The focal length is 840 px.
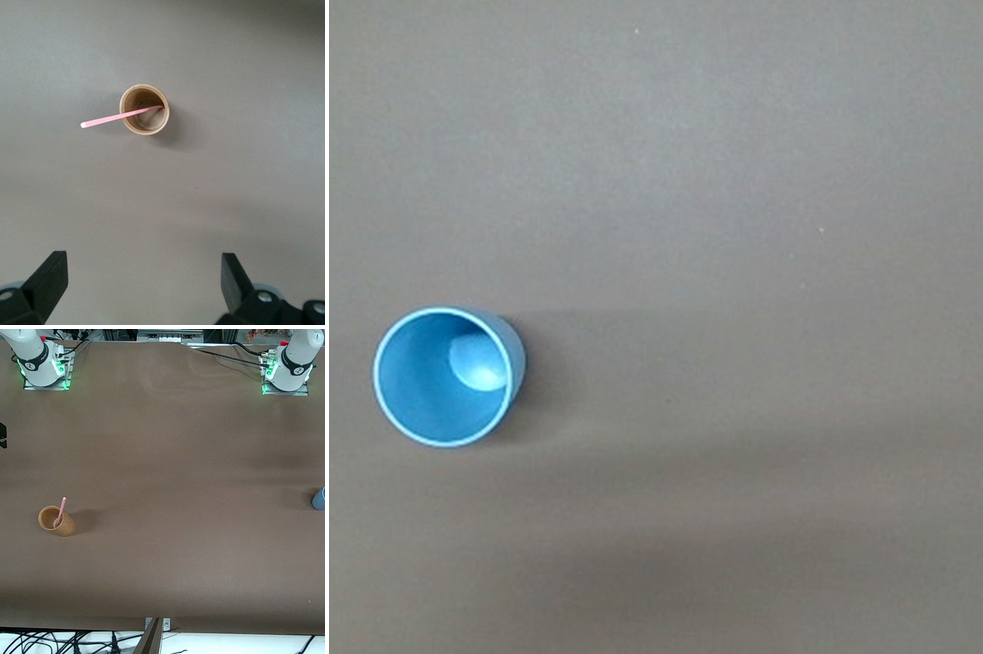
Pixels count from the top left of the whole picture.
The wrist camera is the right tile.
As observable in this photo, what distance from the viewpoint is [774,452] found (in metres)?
0.58

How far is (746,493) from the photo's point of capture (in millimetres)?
582

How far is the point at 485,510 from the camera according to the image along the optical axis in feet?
1.93

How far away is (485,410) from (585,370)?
0.07 metres

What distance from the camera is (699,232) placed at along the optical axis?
0.56 metres

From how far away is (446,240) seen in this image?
1.868 feet

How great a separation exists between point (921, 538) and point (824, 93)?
0.31 meters

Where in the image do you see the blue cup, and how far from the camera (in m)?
(451, 378), 0.567 m

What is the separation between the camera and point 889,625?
588 mm

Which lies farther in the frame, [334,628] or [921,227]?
[334,628]

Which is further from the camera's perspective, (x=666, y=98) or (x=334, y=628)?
(x=334, y=628)

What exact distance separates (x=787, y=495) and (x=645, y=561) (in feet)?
0.37

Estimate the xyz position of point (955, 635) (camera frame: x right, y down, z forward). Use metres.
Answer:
(0.217, 0.224, 0.588)

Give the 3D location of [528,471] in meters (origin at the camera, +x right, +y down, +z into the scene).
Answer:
(-0.089, 0.102, 0.584)

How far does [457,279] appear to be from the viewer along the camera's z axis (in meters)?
0.57

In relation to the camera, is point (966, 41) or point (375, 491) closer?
point (966, 41)

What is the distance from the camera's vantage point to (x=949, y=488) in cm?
57.8

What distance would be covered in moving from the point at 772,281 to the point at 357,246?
0.28m
